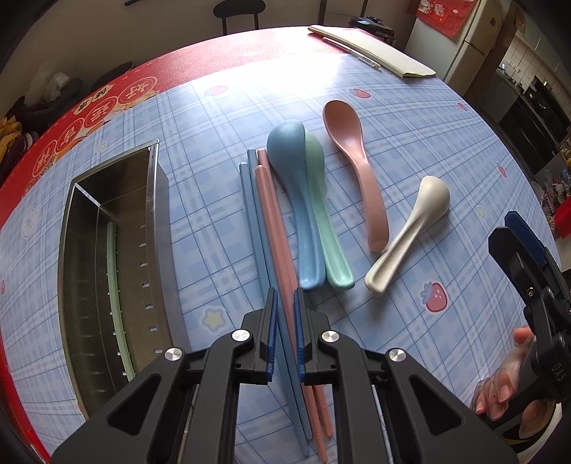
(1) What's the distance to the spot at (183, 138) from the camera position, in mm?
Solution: About 184 millimetres.
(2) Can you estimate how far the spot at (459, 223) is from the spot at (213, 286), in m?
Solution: Straight line: 0.227 metres.
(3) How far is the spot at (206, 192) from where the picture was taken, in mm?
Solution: Somewhere near 163 millimetres.
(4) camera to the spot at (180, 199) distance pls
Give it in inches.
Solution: Somewhere near 6.3 inches.
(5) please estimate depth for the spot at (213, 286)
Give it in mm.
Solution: Maybe 138 millimetres.
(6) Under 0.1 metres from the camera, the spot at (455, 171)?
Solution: No.
